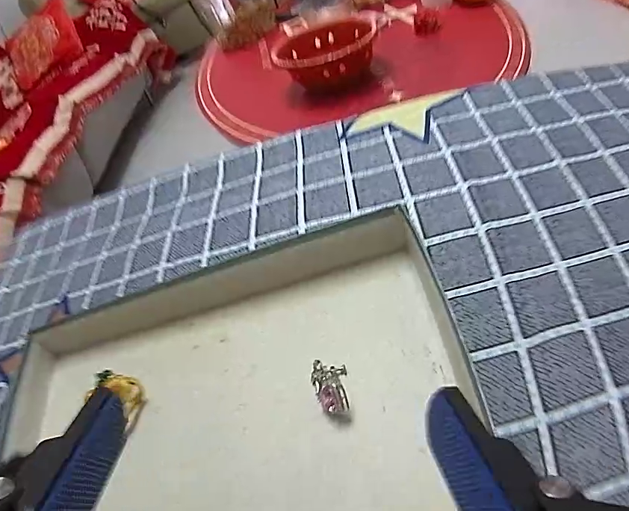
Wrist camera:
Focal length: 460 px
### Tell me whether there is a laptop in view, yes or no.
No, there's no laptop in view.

### How much more distant from the viewpoint is the surface at (x=163, y=4) than the surface at (x=104, y=108)? (in cm) Leave out the unit.
45.8

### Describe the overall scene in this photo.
A shallow cream box with a dark rim sits on a grey cloth with a white grid pattern, holding a small silver and pink trinket and a small yellow item. Two dark gripper fingers with blue pads reach in from the bottom corners. Behind, a red basket rests on a round red surface, and a seat draped in red and cream fabric is at the upper left.

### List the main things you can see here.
A shallow cream box, a silver and pink trinket, a small yellow item, a grey checked cloth with a yellow star, a red basket, a round red surface, a seat with red and cream fabric, and two gripper fingers.

### The shallow cream tray @ (x=261, y=500) is how far from the camera? (in cm) Leave out the unit.
20.2

### Which is closer: the surface at (x=609, y=122), the point @ (x=330, y=388)?
point @ (x=330, y=388)

